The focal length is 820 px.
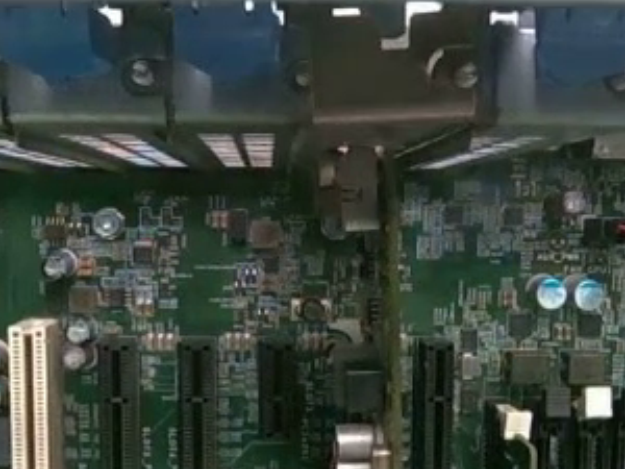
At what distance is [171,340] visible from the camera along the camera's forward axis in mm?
215

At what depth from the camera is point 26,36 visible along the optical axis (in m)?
0.092

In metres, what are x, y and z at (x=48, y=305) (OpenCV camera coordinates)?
(-0.069, 0.019, 0.213)

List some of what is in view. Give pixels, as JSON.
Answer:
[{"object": "gpu", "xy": [388, 294]}]

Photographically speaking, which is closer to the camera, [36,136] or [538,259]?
[36,136]

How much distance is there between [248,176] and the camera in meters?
0.215

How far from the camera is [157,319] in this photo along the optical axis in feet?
0.704

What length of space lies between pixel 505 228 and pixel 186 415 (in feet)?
0.321

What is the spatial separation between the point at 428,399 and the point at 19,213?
11.7 cm

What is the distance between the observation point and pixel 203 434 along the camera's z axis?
215 millimetres

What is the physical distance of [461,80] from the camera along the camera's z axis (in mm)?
106

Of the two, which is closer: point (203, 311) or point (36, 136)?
point (36, 136)

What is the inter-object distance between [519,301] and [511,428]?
36 millimetres

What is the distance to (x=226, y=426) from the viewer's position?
0.215m

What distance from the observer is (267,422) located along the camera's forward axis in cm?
21.2

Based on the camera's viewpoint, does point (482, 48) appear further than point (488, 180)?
No

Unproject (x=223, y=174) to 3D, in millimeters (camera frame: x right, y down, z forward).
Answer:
(-23, -15, 214)
